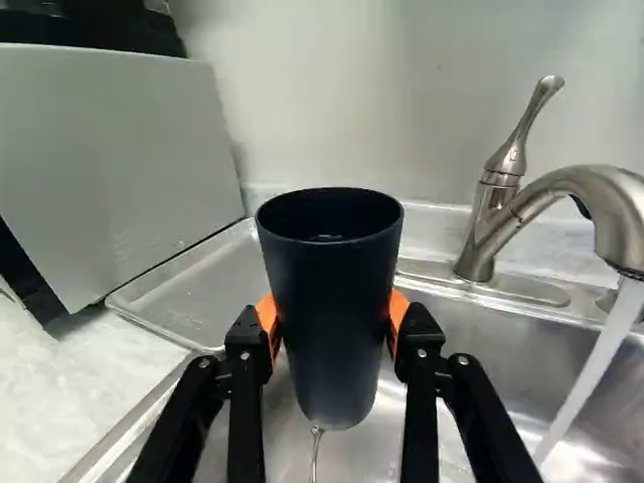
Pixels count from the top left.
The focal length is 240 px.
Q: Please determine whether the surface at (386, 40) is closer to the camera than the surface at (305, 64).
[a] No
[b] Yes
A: b
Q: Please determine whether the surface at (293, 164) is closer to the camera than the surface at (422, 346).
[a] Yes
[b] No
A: b
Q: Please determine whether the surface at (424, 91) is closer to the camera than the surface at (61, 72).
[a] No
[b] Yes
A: a
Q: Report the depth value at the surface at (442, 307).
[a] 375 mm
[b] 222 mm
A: a
